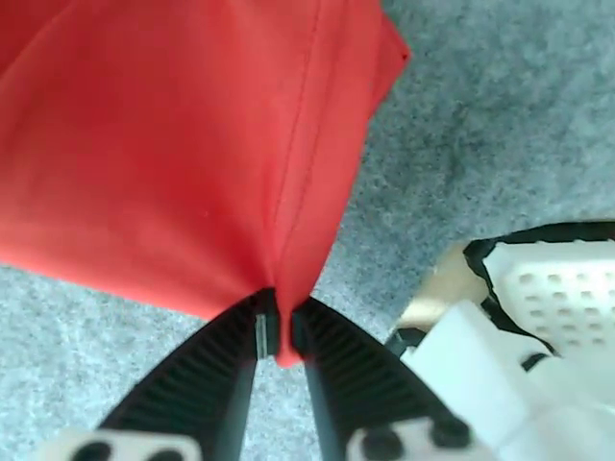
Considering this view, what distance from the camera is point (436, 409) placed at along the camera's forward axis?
85 mm

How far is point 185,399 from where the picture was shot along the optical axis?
88 mm

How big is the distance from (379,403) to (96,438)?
0.05m

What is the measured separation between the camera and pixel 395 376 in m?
0.10

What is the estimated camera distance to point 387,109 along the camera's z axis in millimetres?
137

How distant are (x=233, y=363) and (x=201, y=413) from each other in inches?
0.62

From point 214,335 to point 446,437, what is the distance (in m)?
0.06

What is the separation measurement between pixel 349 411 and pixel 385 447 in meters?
0.01

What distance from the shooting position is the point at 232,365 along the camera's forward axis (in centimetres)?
9.9

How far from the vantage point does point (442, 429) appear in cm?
7.8

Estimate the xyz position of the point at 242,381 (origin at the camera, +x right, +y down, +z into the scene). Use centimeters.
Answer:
(-1.3, 3.5, 10.0)

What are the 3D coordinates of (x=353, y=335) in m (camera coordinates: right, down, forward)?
(0.014, 0.027, 0.110)

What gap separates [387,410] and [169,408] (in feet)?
0.14

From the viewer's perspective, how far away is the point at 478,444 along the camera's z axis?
7.5cm

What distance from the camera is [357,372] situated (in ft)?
0.32

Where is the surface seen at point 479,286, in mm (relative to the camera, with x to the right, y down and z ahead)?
(66, 21, 159)

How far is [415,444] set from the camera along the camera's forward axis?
75 millimetres
